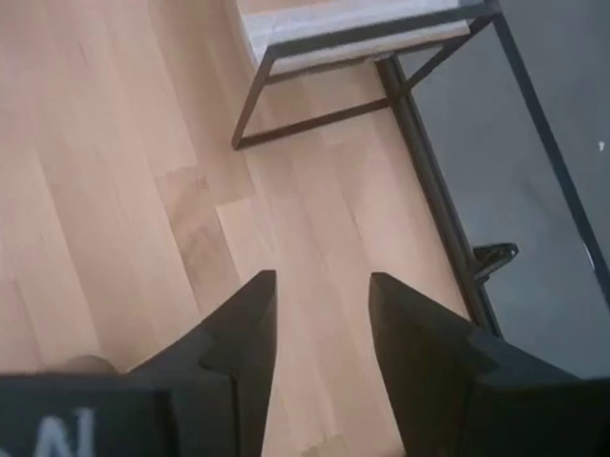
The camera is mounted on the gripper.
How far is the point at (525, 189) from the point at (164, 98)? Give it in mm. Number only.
1537

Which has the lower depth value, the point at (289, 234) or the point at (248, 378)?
point at (248, 378)

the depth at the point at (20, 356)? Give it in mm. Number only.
338

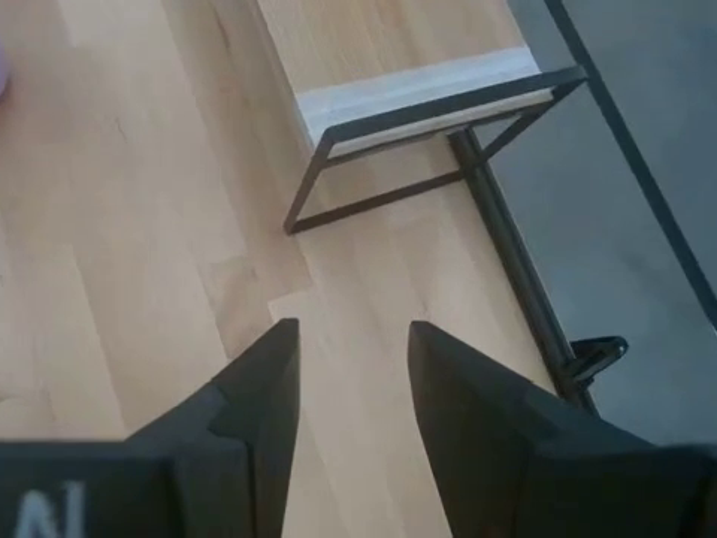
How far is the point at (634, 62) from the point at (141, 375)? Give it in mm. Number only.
2028

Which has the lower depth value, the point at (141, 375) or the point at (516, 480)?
point at (516, 480)

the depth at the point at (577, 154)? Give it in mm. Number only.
1641

